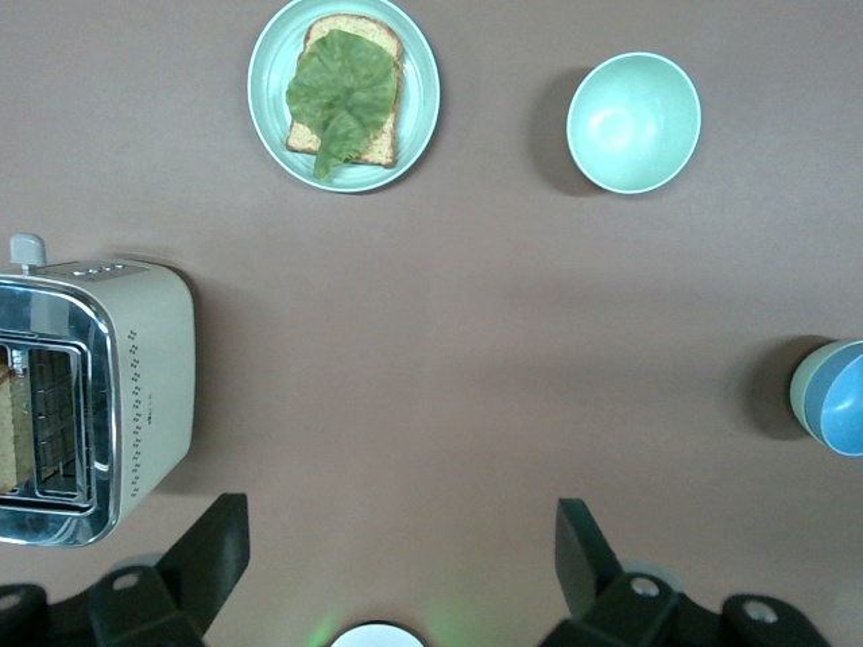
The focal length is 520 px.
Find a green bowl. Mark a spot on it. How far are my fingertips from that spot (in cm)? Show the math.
Where the fingertips would meet: at (403, 526), depth ≈ 16.4 cm
Green bowl: at (807, 388), depth ≈ 58.8 cm
Forward = object depth - fingertip depth = 58.8 - 16.4 = 42.4 cm
Right of the fingertips ≈ 43.2 cm
Down from the fingertips ≈ 0.5 cm
Straight-line distance = √(forward² + right² + down²) = √(42.4² + 43.2² + 0.5²) = 60.5 cm
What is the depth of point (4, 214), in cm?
58.9
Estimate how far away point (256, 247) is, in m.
0.601
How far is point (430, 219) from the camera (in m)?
0.597
